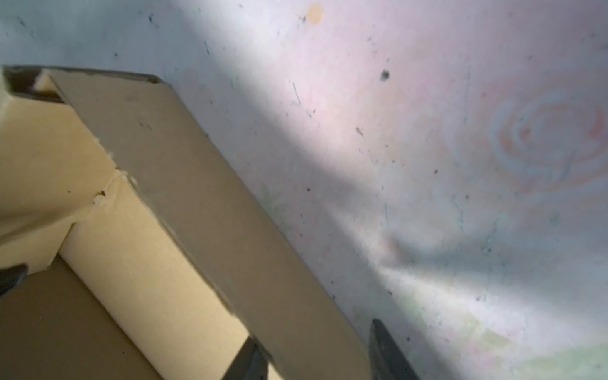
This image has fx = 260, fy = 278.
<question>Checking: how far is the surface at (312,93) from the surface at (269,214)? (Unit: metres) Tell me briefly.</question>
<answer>Approximately 0.055m.</answer>
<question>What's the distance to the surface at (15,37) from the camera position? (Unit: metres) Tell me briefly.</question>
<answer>Depth: 0.145m.</answer>
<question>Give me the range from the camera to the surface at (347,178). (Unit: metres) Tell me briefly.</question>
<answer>Close to 0.108m.</answer>
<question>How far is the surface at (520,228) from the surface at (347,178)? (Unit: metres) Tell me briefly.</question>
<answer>About 0.065m.</answer>
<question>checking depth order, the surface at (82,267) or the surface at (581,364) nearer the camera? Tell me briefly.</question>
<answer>Closer: the surface at (581,364)</answer>
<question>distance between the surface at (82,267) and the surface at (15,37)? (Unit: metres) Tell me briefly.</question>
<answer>Roughly 0.131m in a straight line.</answer>
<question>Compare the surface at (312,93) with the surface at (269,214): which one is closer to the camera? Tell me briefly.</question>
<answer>The surface at (312,93), I think.</answer>
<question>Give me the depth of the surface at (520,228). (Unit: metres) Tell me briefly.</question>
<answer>Roughly 0.092m from the viewpoint.</answer>
